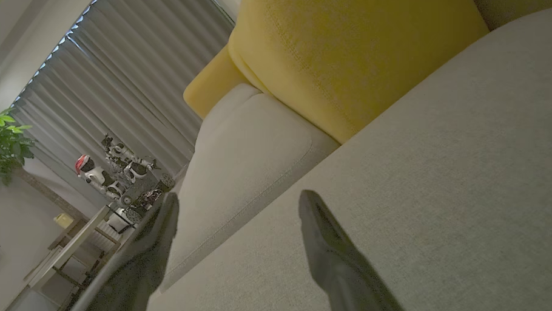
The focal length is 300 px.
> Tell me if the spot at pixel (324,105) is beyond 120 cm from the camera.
no
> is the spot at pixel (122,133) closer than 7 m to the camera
yes
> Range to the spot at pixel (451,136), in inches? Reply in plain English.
The spot at pixel (451,136) has a depth from the camera of 12.4 in.
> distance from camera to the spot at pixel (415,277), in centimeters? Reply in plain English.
The estimated depth of the spot at pixel (415,277) from the camera is 22.4 cm.
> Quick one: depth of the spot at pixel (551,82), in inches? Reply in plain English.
The camera sees the spot at pixel (551,82) at a depth of 11.3 in.
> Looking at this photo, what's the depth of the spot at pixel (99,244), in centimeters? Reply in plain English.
Seen from the camera, the spot at pixel (99,244) lies at a depth of 318.0 cm.
